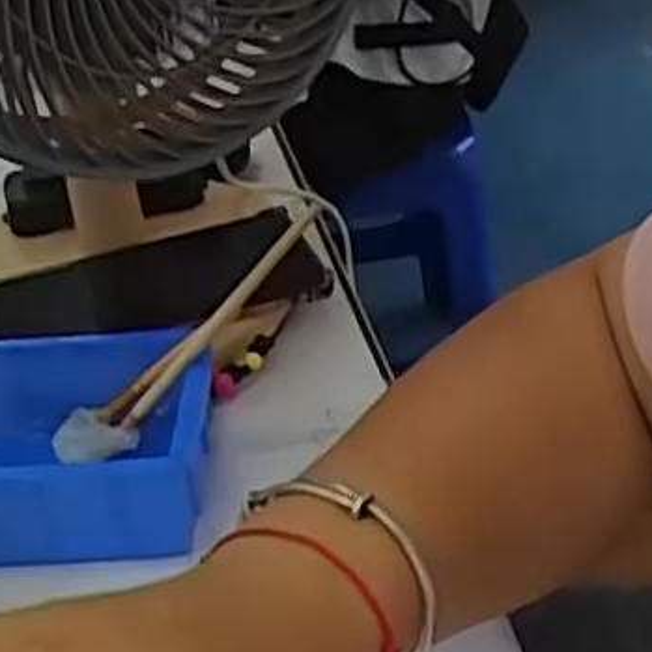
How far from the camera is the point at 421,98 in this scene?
4.072ft

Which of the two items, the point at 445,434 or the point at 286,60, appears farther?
the point at 286,60

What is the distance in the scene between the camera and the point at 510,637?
0.365 meters

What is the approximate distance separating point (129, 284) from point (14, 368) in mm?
115

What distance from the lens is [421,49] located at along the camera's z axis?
1209 mm

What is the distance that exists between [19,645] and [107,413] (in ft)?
0.891

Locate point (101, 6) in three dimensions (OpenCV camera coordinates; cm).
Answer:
(-8.6, -12.4, 44.2)

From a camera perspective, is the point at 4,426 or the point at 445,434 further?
the point at 4,426

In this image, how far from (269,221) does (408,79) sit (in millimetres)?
652

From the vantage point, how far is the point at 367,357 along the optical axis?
547 mm

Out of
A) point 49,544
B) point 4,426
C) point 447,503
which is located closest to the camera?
point 447,503

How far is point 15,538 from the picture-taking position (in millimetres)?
448

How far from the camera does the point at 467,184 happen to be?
1.528 m

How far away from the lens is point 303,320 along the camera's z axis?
1.832ft

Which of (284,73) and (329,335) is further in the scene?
(329,335)

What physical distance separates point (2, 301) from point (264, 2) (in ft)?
0.724

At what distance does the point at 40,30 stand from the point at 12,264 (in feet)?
0.739

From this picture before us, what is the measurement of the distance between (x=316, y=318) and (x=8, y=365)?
0.147 m

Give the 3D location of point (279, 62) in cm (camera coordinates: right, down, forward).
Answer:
(-1.9, -11.2, 47.7)

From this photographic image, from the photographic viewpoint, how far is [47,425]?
51.1 centimetres

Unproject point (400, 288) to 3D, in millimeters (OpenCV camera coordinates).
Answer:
(128, -63, 1893)

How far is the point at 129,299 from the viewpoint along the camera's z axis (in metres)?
0.612

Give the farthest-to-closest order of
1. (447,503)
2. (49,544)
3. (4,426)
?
(4,426), (49,544), (447,503)
